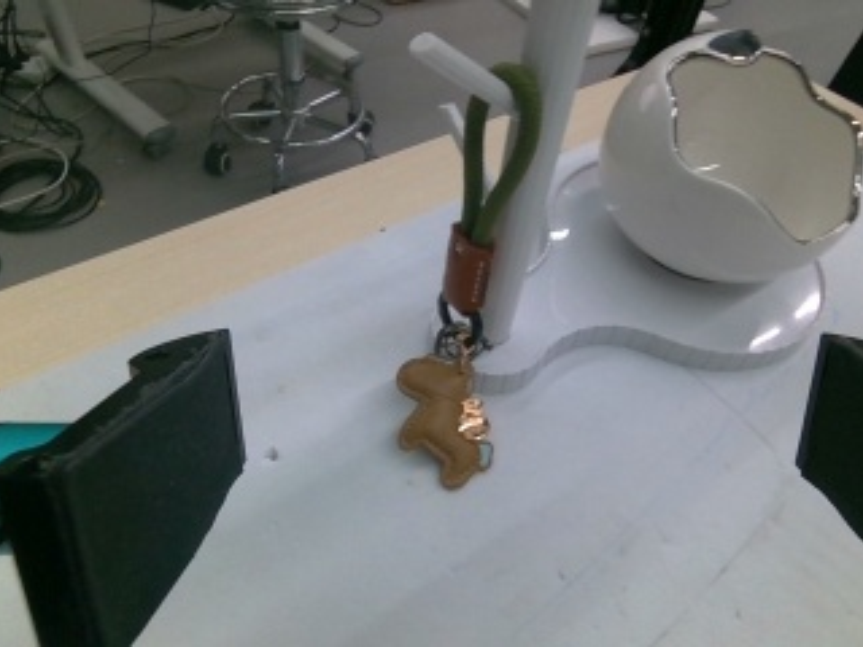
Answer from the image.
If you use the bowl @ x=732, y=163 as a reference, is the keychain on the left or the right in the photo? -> left
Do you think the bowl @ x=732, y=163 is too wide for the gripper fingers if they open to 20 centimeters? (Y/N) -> N
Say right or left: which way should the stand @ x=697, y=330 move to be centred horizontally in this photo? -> left
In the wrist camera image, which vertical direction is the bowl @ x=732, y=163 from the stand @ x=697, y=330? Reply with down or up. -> up
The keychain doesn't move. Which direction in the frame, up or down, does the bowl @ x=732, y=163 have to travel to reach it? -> down
